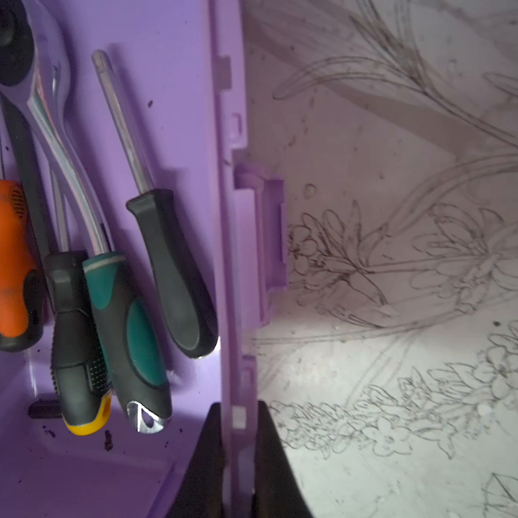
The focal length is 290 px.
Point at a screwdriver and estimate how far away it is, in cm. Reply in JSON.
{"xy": [188, 308], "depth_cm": 13.0}
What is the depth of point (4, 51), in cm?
12.6
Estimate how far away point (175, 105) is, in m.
0.130
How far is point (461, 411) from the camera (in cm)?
13.4
